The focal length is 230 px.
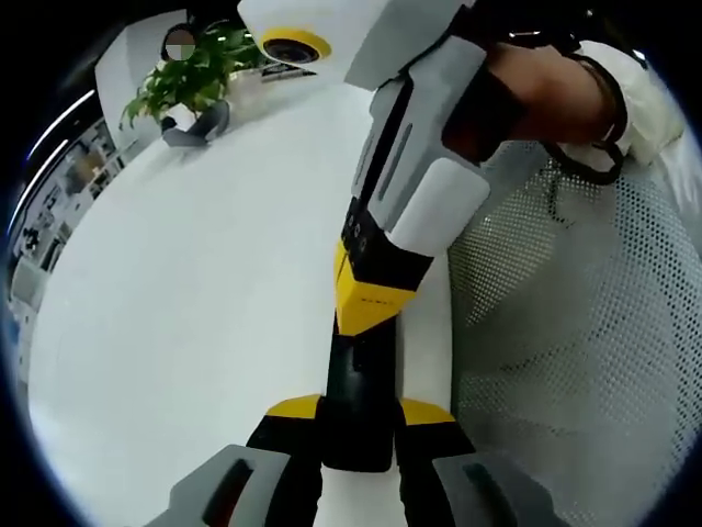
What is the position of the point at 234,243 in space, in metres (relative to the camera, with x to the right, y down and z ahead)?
(-0.120, -0.035, 0.192)

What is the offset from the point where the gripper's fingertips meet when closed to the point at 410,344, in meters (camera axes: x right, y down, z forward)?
(0.034, -0.010, 0.018)

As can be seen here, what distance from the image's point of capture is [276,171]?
0.258 m

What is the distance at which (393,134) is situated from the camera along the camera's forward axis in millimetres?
81

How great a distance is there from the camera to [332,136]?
1.037ft

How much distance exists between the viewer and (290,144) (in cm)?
30.7

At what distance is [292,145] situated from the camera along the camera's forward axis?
0.996 feet

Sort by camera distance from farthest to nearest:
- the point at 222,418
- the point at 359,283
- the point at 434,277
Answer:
the point at 434,277
the point at 222,418
the point at 359,283

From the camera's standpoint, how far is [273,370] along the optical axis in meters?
0.133

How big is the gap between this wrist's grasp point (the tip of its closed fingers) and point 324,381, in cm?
2.4

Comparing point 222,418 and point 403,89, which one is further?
point 222,418

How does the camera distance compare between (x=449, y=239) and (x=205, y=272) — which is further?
(x=205, y=272)

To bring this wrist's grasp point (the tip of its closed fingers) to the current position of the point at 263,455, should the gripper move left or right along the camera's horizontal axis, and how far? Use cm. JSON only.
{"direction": "left", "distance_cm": 2.9}

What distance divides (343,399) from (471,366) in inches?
3.39

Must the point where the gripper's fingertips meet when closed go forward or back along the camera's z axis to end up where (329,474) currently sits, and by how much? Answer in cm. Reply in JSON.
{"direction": "back", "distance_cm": 2.7}

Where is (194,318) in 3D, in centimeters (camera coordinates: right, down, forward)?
(-13.5, 3.1, 15.0)

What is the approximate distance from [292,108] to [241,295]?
1.761 feet

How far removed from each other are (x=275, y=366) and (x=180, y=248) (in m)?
0.175

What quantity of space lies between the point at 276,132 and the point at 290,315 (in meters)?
0.371

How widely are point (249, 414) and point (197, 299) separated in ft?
0.346

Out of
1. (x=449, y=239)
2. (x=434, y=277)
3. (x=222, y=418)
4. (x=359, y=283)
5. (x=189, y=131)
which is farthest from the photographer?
(x=189, y=131)

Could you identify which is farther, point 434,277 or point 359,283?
point 434,277

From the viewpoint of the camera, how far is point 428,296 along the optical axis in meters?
0.161

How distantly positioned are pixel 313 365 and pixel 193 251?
0.556 feet

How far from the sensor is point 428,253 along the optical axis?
65mm

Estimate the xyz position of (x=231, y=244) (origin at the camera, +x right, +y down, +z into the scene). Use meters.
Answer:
(-0.122, -0.034, 0.191)

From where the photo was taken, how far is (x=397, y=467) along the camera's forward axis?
0.100 metres
